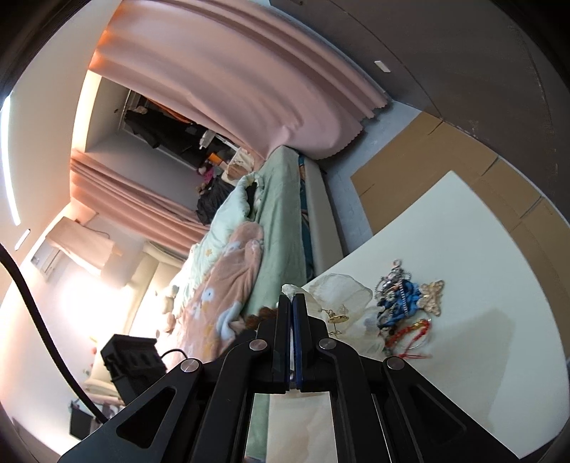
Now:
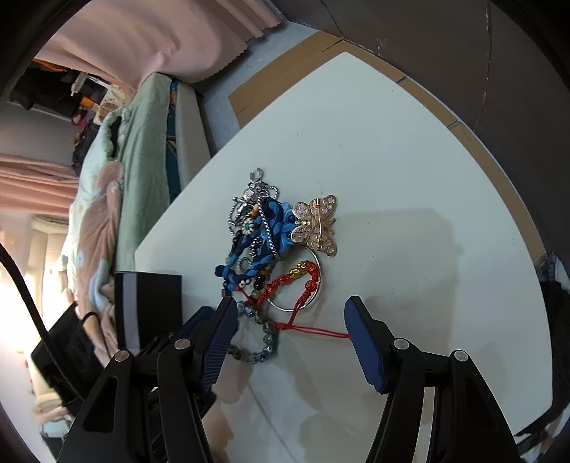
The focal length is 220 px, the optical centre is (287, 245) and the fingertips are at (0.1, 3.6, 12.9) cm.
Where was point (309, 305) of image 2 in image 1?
[419, 346]
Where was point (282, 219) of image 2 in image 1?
[412, 293]
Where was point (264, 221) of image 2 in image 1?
[401, 293]
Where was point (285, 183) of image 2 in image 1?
[414, 268]
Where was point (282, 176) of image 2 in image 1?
[413, 265]
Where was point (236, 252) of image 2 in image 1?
[380, 311]
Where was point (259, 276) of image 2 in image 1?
[394, 326]
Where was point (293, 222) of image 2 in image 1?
[418, 295]
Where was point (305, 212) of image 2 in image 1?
[426, 290]
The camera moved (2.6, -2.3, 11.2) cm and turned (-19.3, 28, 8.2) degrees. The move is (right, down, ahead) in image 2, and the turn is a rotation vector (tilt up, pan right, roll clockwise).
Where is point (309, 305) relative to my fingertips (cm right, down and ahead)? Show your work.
Same point in image 1: (419, 346)
Lens distortion: too large to triangulate
Depth ≈ 14.7 cm
Right of the camera = (x − centre x) × depth ÷ focal length = (309 − 287) × 14.7 ÷ 220 = 1.5 cm
Down from the camera = (y − centre y) × depth ÷ focal length = (305 − 245) × 14.7 ÷ 220 = 4.0 cm
Offset = (right, down, depth) − fingertips = (1.5, 4.0, 14.7) − (0.1, 3.6, 12.9) = (1.4, 0.4, 1.8) cm
Would the fingertips close on that exact spot? no
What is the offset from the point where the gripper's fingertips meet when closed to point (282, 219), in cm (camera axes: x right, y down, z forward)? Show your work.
Same point in image 1: (412, 293)
Lens distortion: too large to triangulate
Depth ≈ 15.1 cm
Right of the camera = (x − centre x) × depth ÷ focal length = (282 − 287) × 15.1 ÷ 220 = -0.3 cm
Down from the camera = (y − centre y) × depth ÷ focal length = (219 − 245) × 15.1 ÷ 220 = -1.8 cm
Offset = (right, down, depth) − fingertips = (-0.3, -1.8, 15.1) − (0.1, 3.6, 12.9) = (-0.4, -5.4, 2.2) cm
Would the fingertips close on that exact spot? no
